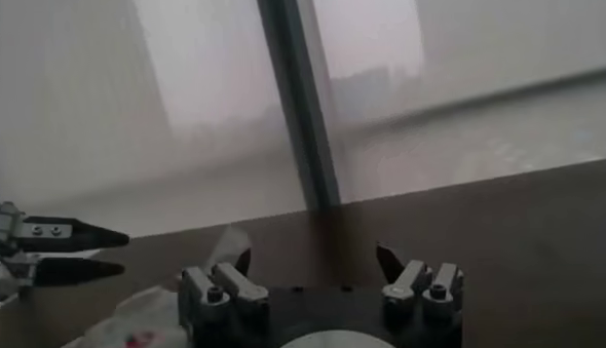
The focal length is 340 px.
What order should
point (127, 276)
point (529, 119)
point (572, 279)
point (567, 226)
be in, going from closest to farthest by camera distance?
point (572, 279)
point (567, 226)
point (127, 276)
point (529, 119)

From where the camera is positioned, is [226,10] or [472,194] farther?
[226,10]

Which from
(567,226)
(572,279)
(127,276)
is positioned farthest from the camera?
(127,276)

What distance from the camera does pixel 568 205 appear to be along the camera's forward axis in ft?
1.690

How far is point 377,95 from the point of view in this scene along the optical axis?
0.892 m

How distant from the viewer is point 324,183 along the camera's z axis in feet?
3.085

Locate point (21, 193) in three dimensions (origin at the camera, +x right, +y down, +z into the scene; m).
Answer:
(-0.953, 0.066, 1.120)

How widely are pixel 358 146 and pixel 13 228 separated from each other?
0.767 metres

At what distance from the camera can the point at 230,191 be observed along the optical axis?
0.998 metres

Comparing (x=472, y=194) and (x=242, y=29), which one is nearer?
(x=472, y=194)

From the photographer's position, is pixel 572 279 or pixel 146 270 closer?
pixel 572 279

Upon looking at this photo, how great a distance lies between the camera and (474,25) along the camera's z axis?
2.663 feet

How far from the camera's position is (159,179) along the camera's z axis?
40.35 inches

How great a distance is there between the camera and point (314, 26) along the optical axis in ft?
2.914

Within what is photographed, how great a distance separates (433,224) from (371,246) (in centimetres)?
12.4

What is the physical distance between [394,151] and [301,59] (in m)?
0.351

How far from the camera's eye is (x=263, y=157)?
0.969 m

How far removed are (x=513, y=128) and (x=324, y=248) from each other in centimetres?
59.2

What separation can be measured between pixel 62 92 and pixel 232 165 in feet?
1.897

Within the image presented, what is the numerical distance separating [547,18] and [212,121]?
0.870 metres

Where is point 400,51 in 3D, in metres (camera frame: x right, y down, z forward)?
(0.246, -0.310, 0.860)

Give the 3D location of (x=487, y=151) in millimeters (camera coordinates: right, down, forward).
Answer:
(460, -56, 845)

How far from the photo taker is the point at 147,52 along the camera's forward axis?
95.2 cm
